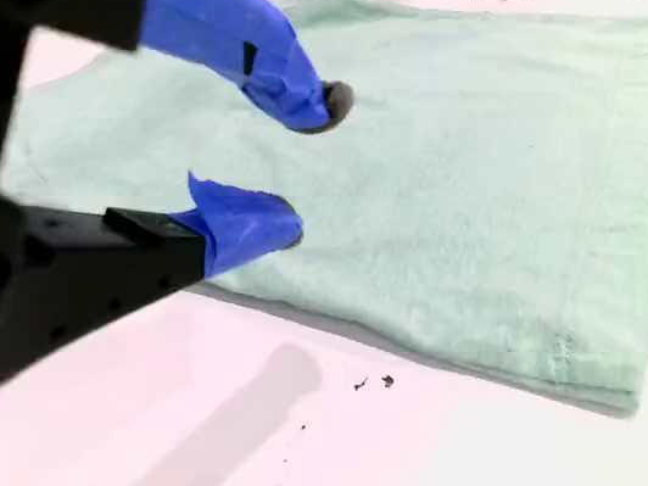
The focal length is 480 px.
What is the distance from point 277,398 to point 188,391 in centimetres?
3.9

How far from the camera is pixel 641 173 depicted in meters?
0.239

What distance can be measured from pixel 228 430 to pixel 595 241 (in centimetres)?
17.9

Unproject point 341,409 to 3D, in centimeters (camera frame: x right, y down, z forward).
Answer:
(0.7, 6.5, 18.8)

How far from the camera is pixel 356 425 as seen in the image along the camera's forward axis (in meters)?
0.182

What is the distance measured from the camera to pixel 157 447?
188 mm

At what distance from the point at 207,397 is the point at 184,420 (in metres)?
0.012

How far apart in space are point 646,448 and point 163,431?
0.578 ft

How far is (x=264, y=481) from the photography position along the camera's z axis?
0.173 meters

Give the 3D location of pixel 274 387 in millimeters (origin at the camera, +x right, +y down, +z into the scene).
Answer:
(-20, 60, 198)

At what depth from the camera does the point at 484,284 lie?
0.686ft

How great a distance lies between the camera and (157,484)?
17.8 cm

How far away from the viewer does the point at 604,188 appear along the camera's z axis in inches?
9.26

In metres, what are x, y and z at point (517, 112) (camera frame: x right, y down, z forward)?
(0.112, -0.075, 0.276)

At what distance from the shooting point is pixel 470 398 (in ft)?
0.598

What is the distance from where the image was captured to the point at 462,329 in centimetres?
20.1

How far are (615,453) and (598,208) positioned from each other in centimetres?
11.5

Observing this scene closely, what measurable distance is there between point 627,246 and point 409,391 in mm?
121
